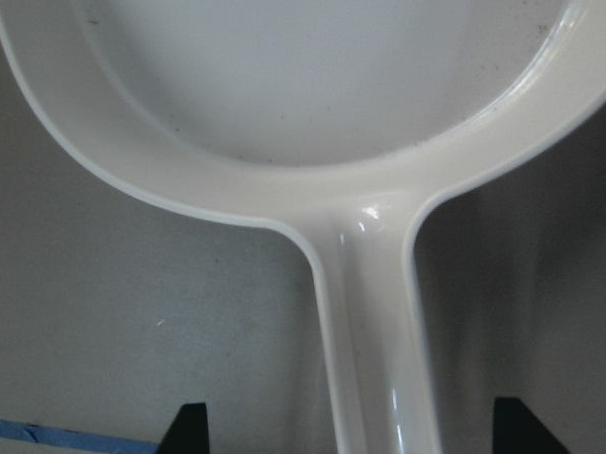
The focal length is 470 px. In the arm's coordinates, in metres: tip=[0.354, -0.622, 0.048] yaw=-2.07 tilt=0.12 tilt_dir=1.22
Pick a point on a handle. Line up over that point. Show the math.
Handle: at (358, 244)
Where the gripper would land: (347, 414)
Error right in the picture ~ 0.004 m
Error up in the picture ~ 0.059 m
Picture right, in the arm's axes = (cos(yaw), sin(yaw)) = (cos(-2.07), sin(-2.07)) = (-0.479, -0.878)
Picture up, in the arm's axes = (-sin(yaw), cos(yaw)) = (0.878, -0.479)
Move = error right * picture right + error up * picture up = 0.004 * (-0.479, -0.878) + 0.059 * (0.878, -0.479) = (0.050, -0.032) m
New position = tip + move = (0.354, -0.622) + (0.050, -0.032) = (0.404, -0.654) m
Length of the move = sqrt(0.050**2 + (-0.032)**2) = 0.059 m
Already lined up (within 0.02 m)? 0.059 >= 0.02, so no
